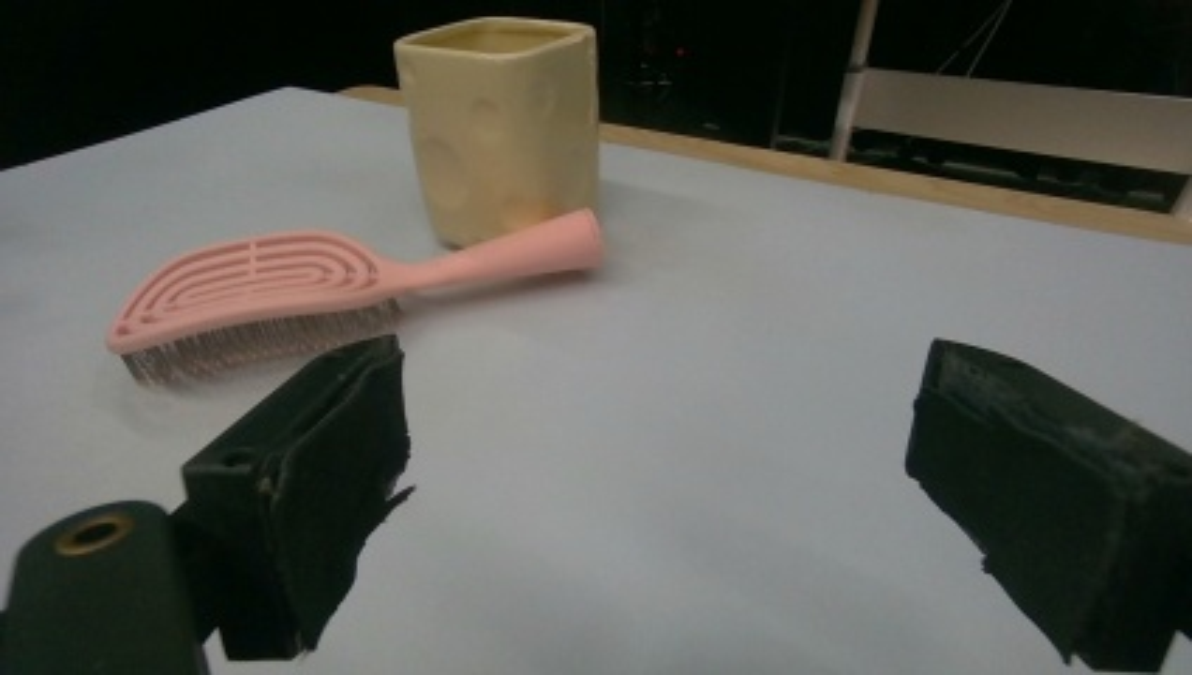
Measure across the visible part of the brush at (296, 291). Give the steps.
Actual size ≈ 21.6 cm
Edges: (108, 334), (596, 223)
Size in pixels = √((596 - 108)² + (334 - 223)²) = 500 px
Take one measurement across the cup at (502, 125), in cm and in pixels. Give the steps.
Actual size ≈ 9.7 cm
Edges: (414, 143), (596, 108)
Size in pixels = √((596 - 414)² + (143 - 108)²) = 185 px
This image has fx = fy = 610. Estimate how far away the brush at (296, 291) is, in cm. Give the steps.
Distance from the camera = focal length × actual size / size in pixels = 610 × 21.6 / 500 = 26.4 cm
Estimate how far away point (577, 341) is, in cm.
28.5
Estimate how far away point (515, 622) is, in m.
0.180
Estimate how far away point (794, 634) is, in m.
0.174
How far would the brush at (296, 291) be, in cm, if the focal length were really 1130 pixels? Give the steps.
Distance from the camera = focal length × actual size / size in pixels = 1130 × 21.6 / 500 = 48.8 cm
